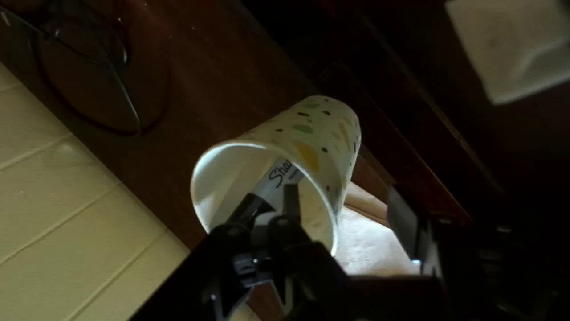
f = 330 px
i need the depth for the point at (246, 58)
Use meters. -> 0.26 meters
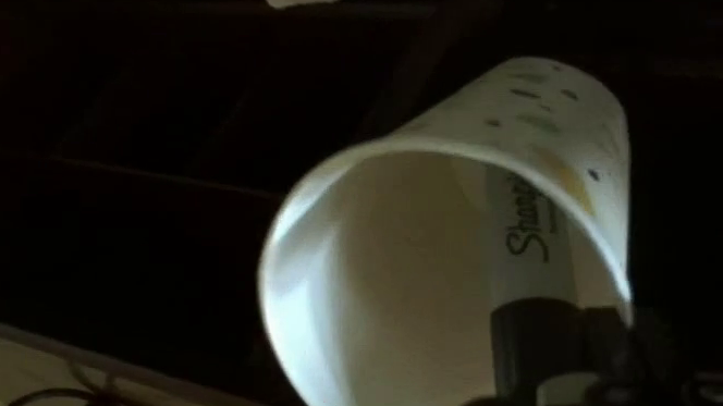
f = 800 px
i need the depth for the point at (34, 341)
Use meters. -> 0.43 meters
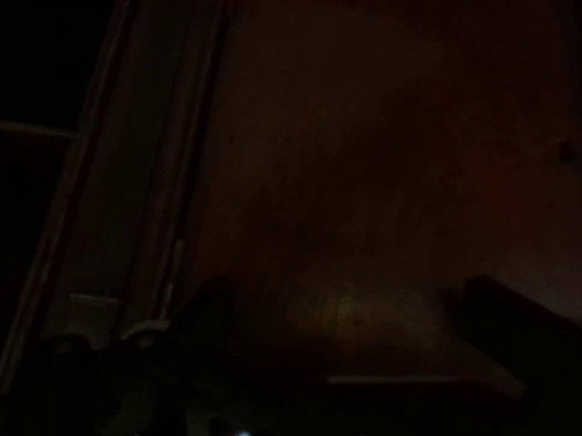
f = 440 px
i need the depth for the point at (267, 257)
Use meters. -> 0.16 meters
